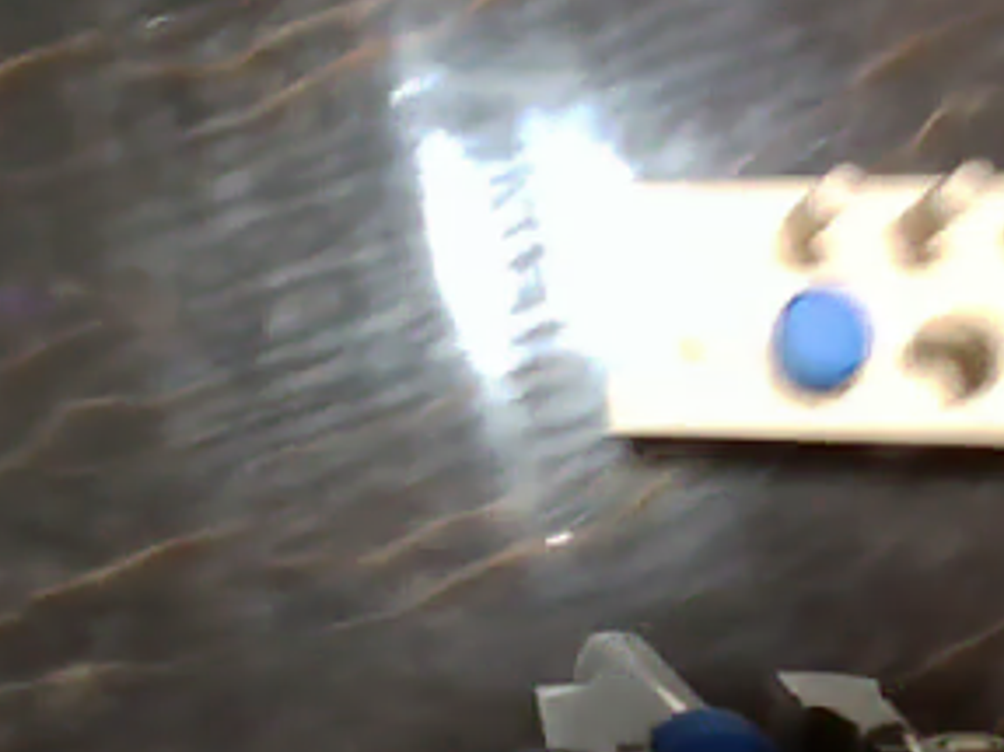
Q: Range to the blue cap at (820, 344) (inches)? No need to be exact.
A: About 13 in
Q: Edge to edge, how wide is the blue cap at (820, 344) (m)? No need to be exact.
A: About 0.02 m
